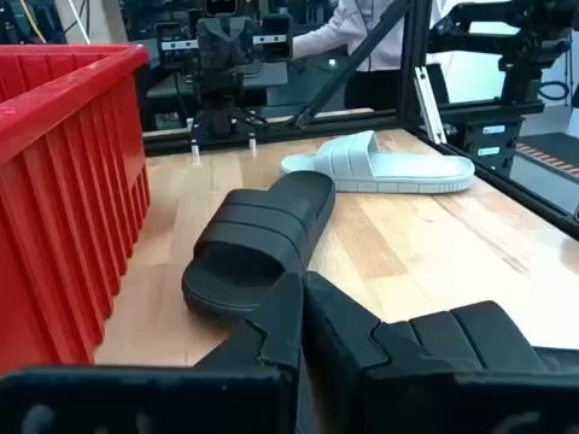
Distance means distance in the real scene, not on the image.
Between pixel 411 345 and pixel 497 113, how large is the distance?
2.835 feet

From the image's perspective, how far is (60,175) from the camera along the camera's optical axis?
0.753 ft

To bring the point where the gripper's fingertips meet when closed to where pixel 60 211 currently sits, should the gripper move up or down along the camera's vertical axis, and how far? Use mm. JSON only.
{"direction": "up", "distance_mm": 23}

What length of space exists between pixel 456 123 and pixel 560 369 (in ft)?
2.197

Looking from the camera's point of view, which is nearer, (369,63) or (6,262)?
(6,262)

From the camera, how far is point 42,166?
0.204m

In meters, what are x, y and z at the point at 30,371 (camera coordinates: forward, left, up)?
(0.033, 0.023, -0.014)

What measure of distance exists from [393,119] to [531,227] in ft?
1.366

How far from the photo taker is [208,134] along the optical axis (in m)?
0.740

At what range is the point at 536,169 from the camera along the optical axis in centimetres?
251.0

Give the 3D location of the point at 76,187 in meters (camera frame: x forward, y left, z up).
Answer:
(0.256, 0.146, 0.020)

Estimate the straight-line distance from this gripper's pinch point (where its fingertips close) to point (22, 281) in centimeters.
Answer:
15.4

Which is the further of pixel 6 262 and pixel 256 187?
pixel 256 187

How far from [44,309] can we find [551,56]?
0.823 meters

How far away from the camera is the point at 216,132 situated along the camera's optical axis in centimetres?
73.5

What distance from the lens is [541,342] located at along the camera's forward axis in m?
0.302

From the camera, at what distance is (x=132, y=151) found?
0.437 metres

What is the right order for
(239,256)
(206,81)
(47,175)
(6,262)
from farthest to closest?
(206,81)
(239,256)
(47,175)
(6,262)

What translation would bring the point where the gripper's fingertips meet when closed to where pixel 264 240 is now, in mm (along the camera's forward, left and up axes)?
(228, 25, 0)

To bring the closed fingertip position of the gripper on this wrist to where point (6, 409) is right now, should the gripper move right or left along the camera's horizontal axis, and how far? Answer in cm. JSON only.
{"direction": "left", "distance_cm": 2.9}

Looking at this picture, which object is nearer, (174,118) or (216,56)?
(216,56)

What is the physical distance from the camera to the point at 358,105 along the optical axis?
911mm

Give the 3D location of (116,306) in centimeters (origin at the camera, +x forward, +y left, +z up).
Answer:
(35.5, 16.3, -8.5)

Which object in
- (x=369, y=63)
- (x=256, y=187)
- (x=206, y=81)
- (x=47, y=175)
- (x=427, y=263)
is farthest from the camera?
(x=369, y=63)

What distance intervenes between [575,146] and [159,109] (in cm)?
296.7

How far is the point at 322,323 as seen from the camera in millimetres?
78

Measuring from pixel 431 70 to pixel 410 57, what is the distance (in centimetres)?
6.1
